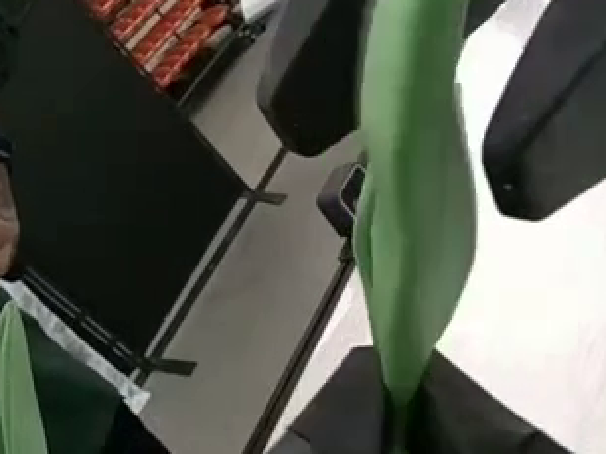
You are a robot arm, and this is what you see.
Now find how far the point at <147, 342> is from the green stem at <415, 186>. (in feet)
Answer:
7.1 ft
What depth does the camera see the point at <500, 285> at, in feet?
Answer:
Estimated at 1.4 ft.
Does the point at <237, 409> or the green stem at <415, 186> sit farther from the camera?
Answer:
The point at <237, 409> is the farther one.
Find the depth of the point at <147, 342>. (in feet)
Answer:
7.0 ft from the camera.
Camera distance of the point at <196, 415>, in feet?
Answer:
It's roughly 5.8 ft from the lens.
